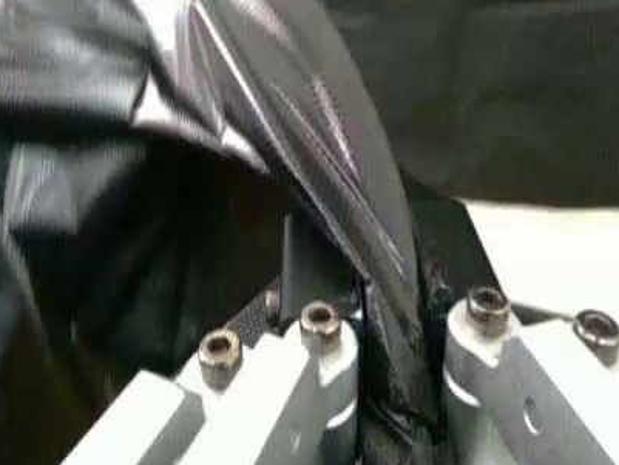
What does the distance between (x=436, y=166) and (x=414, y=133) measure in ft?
0.082

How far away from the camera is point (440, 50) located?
0.312 metres

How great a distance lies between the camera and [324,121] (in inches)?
4.23

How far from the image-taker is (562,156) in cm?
32.6

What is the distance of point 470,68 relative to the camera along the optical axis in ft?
1.023

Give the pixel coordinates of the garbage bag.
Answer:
(128, 78)

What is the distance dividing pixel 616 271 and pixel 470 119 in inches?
5.50

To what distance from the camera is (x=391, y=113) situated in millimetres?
349

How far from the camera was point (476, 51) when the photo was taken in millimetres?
304

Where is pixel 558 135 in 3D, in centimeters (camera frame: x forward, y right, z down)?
(31.8, 15.9, -4.7)

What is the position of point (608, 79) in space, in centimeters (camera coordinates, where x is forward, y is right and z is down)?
(28.7, 17.4, -6.7)

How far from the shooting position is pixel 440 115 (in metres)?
0.337

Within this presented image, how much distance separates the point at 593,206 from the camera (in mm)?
342
